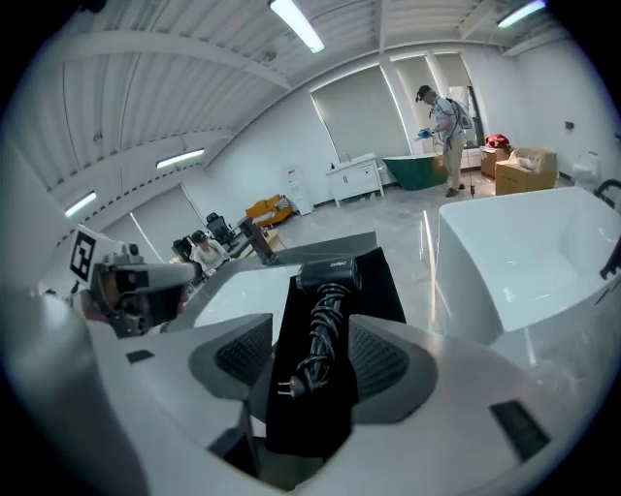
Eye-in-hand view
Q: Identify the one closer to the camera: the spot at pixel (259,295) or the hair dryer seen at (328,273).
A: The hair dryer seen at (328,273)
Q: Estimate the camera's range to the bag seen at (383,282). Report lengths in cm.
A: Approximately 26cm
Q: Estimate how far from the lens the spot at pixel (377,175) is. Report lengths in cm.
A: Approximately 250cm
Q: Does the spot at pixel (424,274) lie beyond 40cm of the camera?
A: Yes
Q: Hey, which is nearer the camera, the spot at pixel (291,116) or the spot at pixel (391,264)?
A: The spot at pixel (391,264)
Q: How far do you reckon the hair dryer seen at (328,273) is from the bag seen at (383,282)? Report lengths in cm.
A: Approximately 11cm
